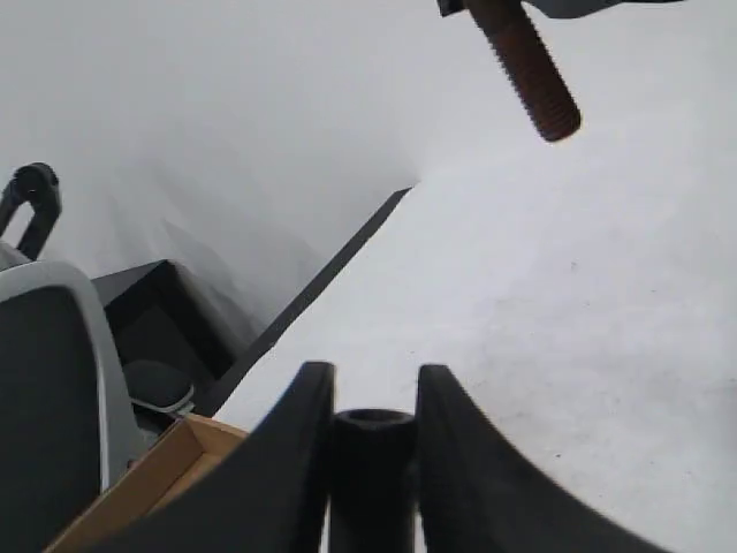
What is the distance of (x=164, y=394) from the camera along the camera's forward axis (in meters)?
1.013

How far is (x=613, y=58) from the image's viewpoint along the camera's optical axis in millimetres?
663

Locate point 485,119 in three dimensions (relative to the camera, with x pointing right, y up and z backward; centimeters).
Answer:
(16.1, 18.4, -79.0)

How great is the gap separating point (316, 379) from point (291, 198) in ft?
3.252

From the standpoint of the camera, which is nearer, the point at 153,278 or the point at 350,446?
the point at 350,446

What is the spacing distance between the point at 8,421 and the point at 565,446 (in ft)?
2.126

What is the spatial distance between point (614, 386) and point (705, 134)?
1.130 feet

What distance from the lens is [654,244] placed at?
0.455 metres

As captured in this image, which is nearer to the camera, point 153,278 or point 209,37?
point 209,37

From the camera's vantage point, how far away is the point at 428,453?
0.325ft

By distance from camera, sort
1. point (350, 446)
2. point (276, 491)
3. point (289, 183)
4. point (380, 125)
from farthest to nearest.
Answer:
point (289, 183)
point (380, 125)
point (350, 446)
point (276, 491)

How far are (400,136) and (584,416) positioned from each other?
0.604 metres

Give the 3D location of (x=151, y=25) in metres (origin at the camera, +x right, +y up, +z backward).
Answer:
(-0.374, 0.388, -0.985)

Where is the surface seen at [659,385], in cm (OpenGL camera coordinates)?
(17.0, -7.8, -33.6)

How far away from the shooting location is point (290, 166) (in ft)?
3.370

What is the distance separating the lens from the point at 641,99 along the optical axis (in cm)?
67.5

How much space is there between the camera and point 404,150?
2.912 ft

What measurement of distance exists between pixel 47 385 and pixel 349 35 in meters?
0.613

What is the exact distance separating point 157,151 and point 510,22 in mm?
1186

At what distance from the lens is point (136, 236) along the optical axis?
1440 mm

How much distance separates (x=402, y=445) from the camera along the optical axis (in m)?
0.109

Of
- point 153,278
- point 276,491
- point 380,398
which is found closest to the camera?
point 276,491

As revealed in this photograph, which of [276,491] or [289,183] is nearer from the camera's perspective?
[276,491]
